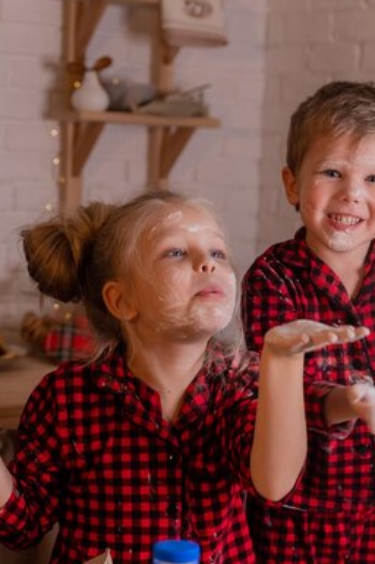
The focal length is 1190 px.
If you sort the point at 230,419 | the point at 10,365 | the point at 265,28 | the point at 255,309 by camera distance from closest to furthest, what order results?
the point at 230,419, the point at 255,309, the point at 10,365, the point at 265,28

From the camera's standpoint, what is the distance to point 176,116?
11.8 feet

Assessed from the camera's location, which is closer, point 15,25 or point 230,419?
point 230,419

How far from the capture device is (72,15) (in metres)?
3.50

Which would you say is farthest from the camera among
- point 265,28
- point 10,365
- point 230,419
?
point 265,28

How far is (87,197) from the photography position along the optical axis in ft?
11.9

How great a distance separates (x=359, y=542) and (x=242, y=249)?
6.19 ft

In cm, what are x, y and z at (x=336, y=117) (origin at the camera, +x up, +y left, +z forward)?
(29, -26, 209)

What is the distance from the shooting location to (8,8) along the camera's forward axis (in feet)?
11.3

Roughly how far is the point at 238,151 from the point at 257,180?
119 millimetres

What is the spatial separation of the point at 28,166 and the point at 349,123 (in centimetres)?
161

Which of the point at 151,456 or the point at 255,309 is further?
the point at 255,309

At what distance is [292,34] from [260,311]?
1.95m

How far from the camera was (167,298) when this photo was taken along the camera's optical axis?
1667mm

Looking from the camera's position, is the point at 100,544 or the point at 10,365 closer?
the point at 100,544

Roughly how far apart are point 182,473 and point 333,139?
27.6 inches

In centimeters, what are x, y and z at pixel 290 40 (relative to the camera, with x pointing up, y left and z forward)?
(76, -33, 381)

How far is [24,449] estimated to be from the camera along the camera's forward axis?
1.74m

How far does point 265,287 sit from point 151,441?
46 centimetres

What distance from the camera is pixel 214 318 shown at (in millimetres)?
1649

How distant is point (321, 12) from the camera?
12.0 ft

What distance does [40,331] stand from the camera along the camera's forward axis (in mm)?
3214

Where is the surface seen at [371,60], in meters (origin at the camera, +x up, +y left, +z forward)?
(0.64, -0.53, 3.47)
